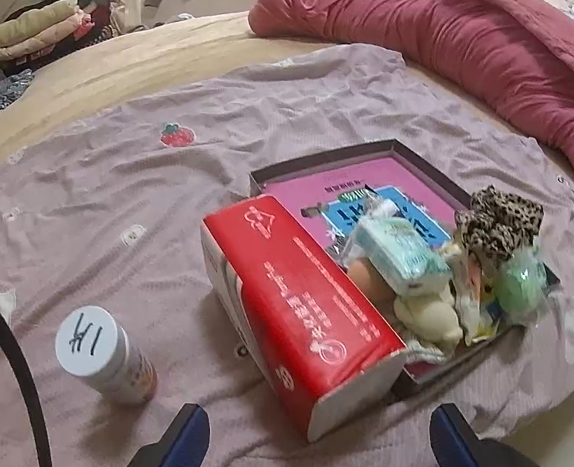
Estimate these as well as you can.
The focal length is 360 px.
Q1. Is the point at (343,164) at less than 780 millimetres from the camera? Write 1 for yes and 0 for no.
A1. 1

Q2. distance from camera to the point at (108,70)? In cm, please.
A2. 99.6

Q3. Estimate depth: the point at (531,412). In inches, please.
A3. 9.7

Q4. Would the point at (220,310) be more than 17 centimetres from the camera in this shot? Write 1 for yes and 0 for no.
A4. 1

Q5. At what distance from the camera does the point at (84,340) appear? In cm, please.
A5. 20.2

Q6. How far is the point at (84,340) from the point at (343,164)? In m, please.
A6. 0.385

